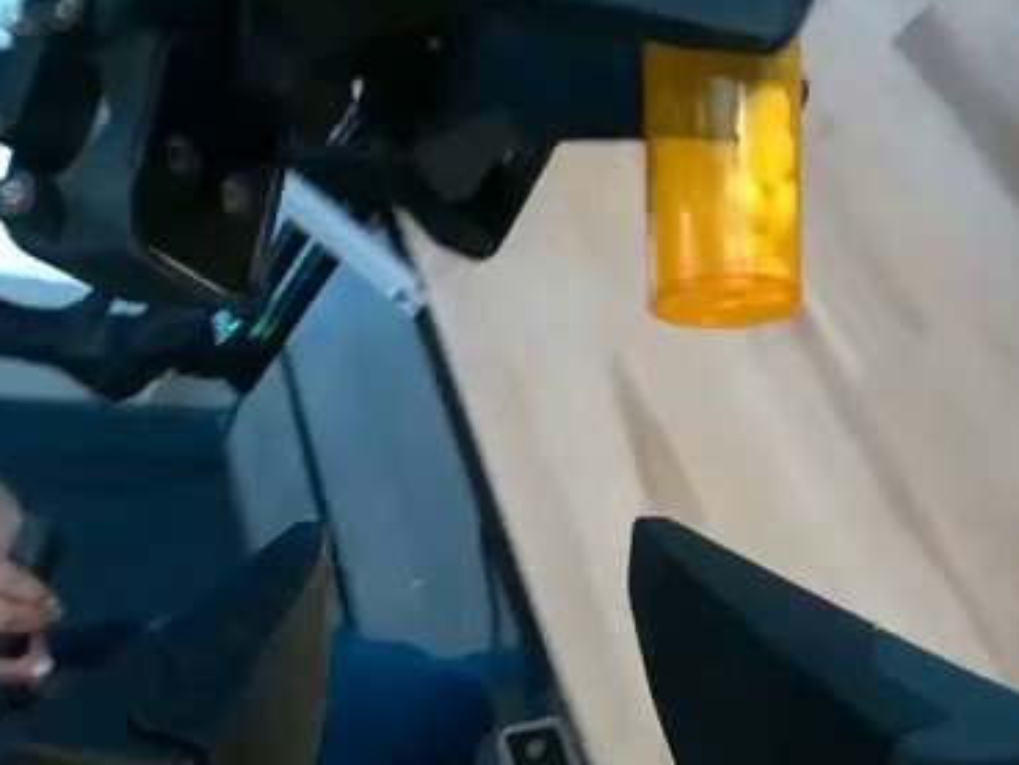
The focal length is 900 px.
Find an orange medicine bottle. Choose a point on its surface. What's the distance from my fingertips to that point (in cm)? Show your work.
Where the fingertips would meet: pixel (496, 553), depth ~ 10.9 cm
Orange medicine bottle: pixel (719, 98), depth ~ 11.9 cm
Ahead = object depth - fingertip depth = 11.9 - 10.9 = 1.0 cm
Right of the fingertips ~ 3.1 cm
Down from the fingertips ~ -5.9 cm
Total distance = sqrt(ahead**2 + right**2 + down**2) = sqrt(1.0**2 + 3.1**2 + (-5.9)**2) = 6.7 cm
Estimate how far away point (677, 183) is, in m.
0.117
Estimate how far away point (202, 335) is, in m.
0.811
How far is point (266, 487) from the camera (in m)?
2.627
